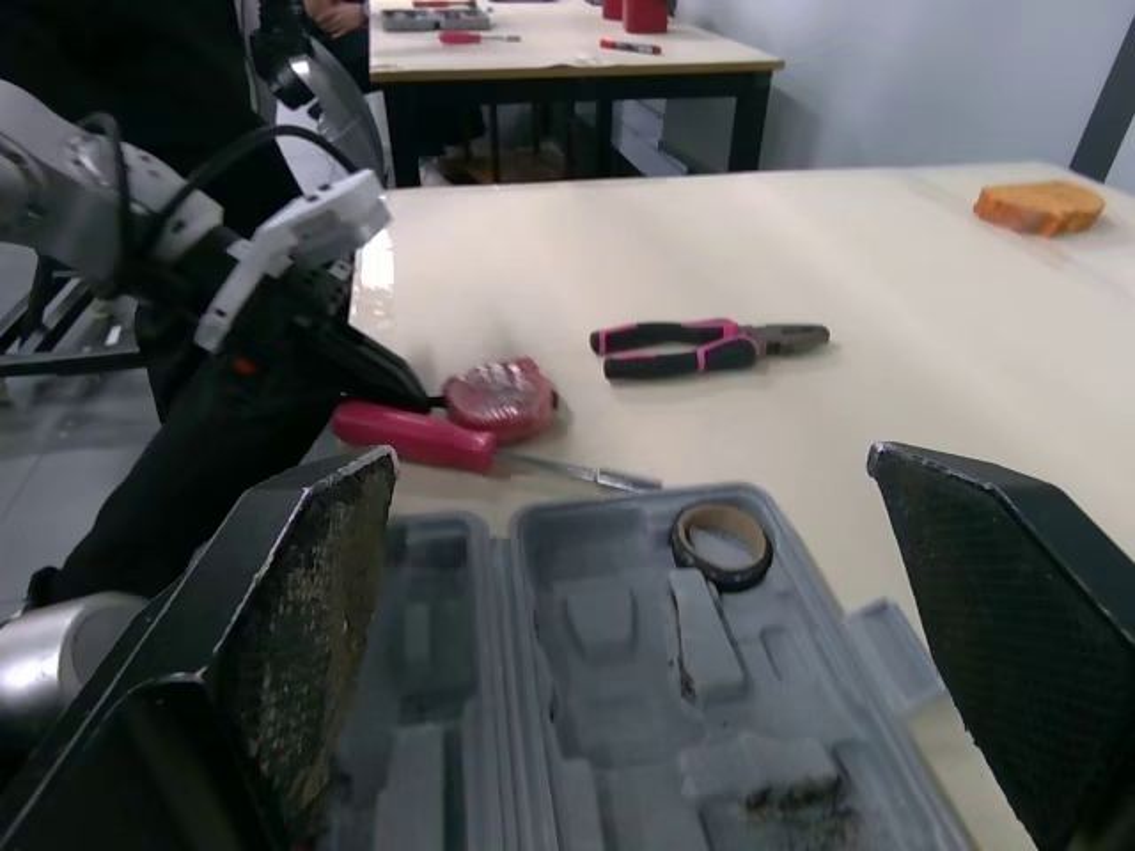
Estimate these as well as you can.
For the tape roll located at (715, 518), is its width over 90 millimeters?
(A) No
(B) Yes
(A) No

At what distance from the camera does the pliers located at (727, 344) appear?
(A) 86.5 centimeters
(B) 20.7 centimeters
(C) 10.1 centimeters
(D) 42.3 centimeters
(D) 42.3 centimeters

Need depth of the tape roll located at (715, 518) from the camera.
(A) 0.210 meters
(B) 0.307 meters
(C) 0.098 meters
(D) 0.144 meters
(B) 0.307 meters

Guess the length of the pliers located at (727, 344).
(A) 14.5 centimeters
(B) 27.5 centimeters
(A) 14.5 centimeters

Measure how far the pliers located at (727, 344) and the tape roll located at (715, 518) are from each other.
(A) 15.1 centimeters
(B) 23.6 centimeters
(A) 15.1 centimeters

